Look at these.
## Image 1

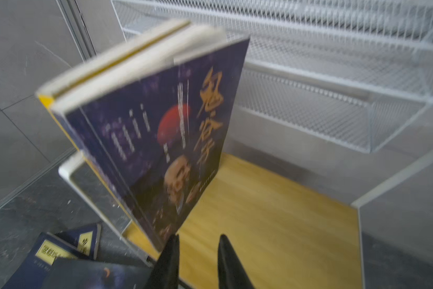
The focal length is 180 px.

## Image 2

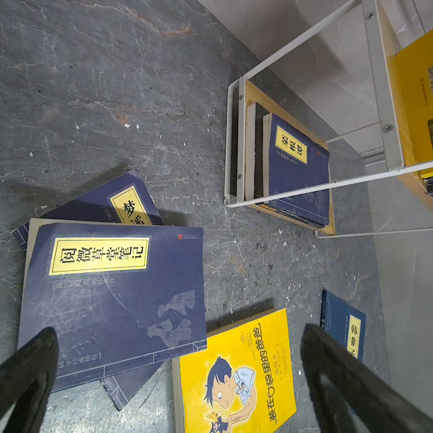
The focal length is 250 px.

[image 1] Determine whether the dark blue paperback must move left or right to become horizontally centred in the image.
right
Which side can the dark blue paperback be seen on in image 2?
left
